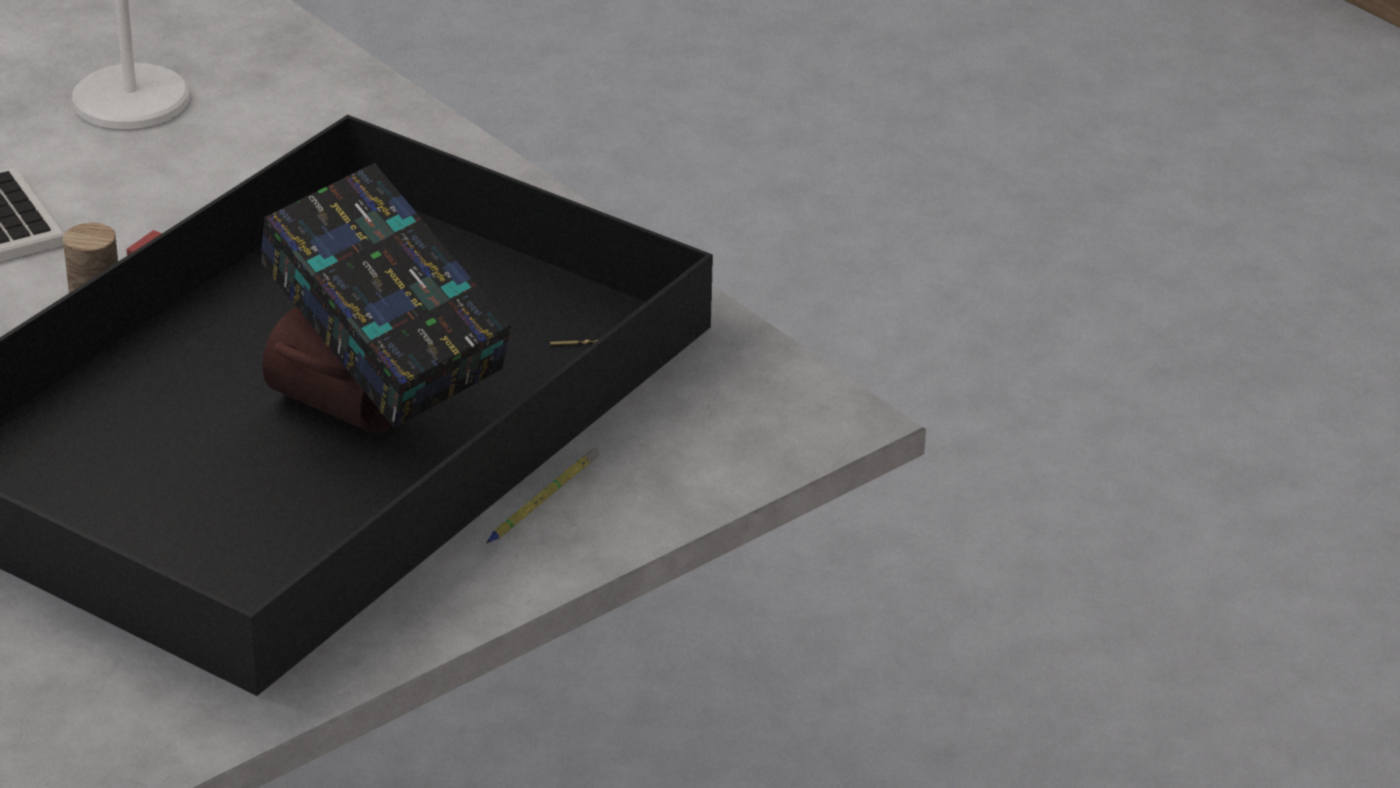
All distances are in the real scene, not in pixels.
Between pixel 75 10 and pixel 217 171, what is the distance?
1.160ft

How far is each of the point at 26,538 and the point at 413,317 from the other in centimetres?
34.7

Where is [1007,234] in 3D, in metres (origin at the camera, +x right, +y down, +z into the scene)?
(0.396, -0.206, 4.106)

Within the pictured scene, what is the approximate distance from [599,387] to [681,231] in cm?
148.3

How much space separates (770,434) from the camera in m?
2.631

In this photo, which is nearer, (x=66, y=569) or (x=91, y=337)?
(x=66, y=569)

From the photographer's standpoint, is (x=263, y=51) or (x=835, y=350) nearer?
(x=263, y=51)

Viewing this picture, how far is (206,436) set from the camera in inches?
102.62

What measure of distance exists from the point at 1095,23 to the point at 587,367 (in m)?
2.145

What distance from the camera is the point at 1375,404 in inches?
150.10

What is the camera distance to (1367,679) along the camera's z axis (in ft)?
11.140

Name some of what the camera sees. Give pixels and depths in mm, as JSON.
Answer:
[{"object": "box", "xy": [384, 294], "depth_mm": 2531}]

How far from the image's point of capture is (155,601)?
236.5cm

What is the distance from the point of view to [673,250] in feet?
8.969

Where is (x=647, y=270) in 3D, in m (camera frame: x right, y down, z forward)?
(-0.046, -0.107, 2.763)

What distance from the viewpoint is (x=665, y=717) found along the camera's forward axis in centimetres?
332.0

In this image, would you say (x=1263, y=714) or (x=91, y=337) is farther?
(x=1263, y=714)

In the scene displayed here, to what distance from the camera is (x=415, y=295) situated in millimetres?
2536
